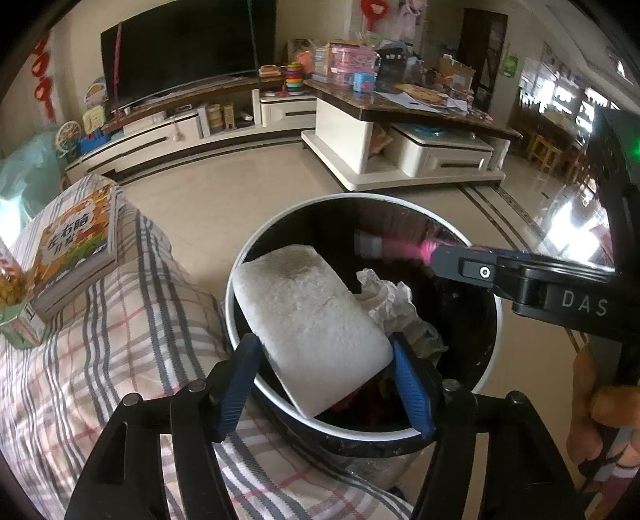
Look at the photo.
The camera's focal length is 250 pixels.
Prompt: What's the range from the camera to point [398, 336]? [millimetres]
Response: about 104 mm

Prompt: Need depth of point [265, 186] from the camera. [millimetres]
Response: about 1128 mm

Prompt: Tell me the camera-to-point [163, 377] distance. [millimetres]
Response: about 120 mm

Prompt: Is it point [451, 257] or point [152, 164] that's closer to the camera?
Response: point [451, 257]

